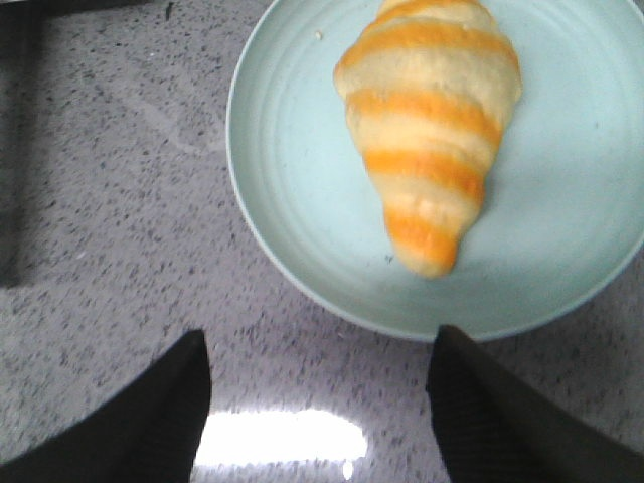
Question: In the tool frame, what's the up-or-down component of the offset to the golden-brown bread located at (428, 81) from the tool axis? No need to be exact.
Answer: Up: 0.06 metres.

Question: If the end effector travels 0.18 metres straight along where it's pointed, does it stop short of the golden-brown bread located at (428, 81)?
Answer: No.

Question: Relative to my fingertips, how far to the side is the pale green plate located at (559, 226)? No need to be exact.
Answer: Right: 0.11 metres.

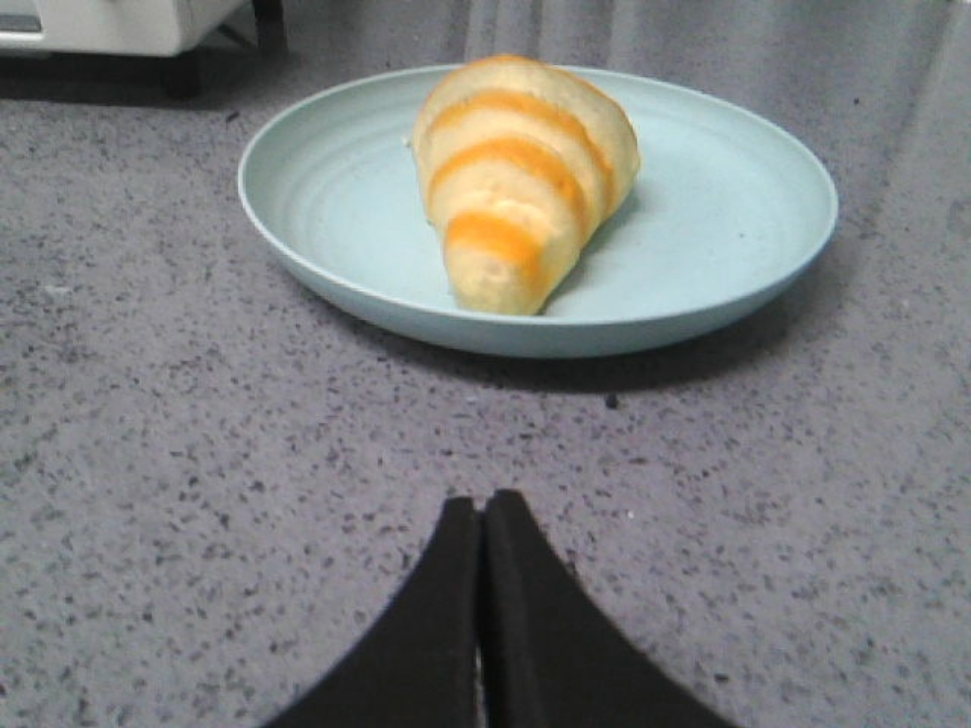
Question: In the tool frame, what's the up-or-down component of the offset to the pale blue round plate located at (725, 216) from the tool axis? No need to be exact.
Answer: Up: 0.02 metres.

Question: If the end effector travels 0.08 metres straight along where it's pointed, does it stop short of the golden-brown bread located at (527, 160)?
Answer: Yes.

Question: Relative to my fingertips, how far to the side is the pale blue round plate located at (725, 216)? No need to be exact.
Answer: Right: 0.09 metres.

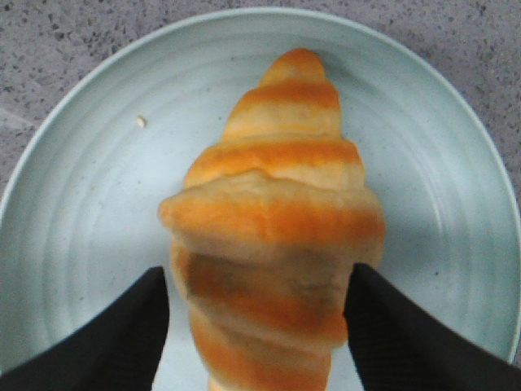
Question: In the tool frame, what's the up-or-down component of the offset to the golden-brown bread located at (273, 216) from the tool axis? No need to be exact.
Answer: Up: 0.02 metres.

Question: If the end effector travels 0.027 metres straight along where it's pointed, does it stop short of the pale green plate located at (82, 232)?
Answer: Yes.

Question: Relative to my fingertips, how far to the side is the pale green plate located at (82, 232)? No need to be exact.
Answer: Left: 0.07 metres.

